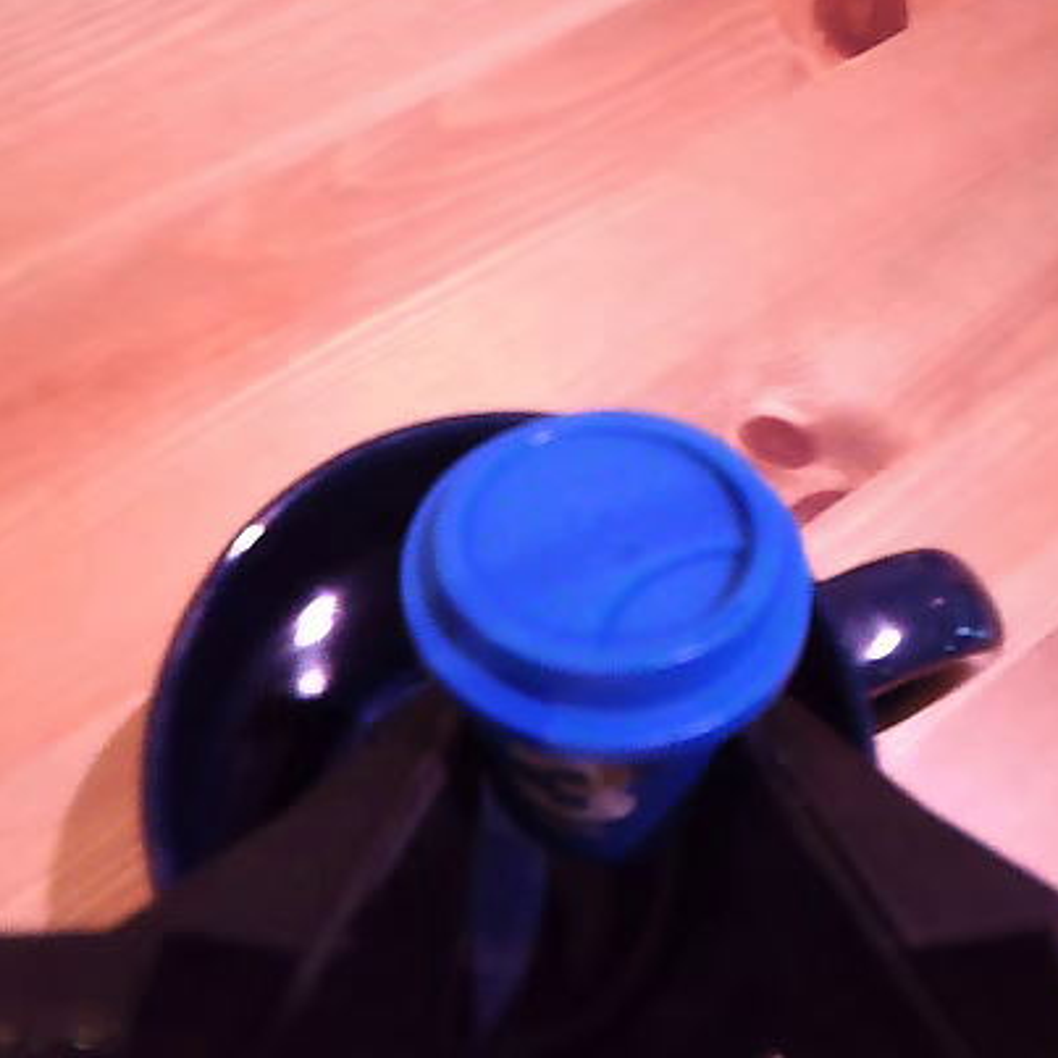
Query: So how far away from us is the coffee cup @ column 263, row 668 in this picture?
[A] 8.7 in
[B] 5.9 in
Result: [B]
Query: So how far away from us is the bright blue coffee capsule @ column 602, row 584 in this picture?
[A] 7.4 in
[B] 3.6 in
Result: [B]
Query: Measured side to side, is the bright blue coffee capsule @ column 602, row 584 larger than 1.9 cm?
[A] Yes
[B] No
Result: [A]
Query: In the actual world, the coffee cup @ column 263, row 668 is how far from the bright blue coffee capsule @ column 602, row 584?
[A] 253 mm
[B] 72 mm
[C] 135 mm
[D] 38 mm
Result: [B]
